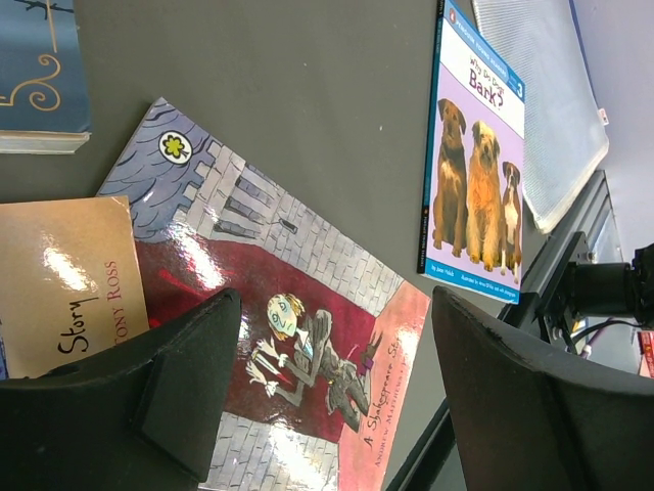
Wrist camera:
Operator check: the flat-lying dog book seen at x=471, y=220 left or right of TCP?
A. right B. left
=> A
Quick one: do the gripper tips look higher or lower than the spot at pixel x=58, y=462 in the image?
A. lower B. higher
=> B
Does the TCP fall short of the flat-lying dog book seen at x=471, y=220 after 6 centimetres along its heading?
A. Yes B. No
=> A
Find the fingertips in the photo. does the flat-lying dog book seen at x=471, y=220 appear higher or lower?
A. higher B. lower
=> A
